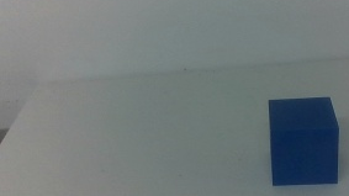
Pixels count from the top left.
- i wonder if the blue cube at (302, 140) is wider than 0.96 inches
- yes
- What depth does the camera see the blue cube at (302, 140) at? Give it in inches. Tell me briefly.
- Close to 16.0 inches.
